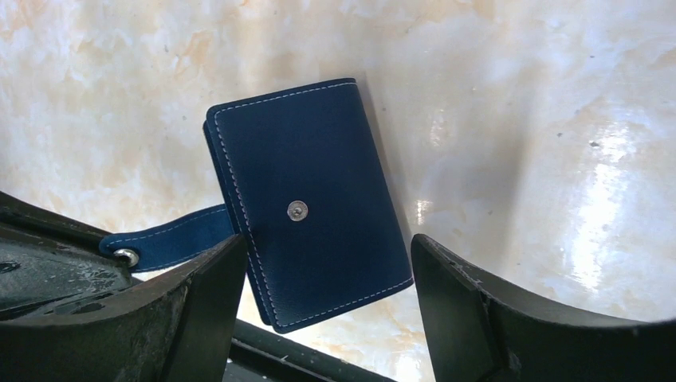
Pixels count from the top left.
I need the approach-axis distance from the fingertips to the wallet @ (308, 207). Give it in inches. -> 0.6 inches
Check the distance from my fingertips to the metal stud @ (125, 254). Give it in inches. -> 3.2 inches
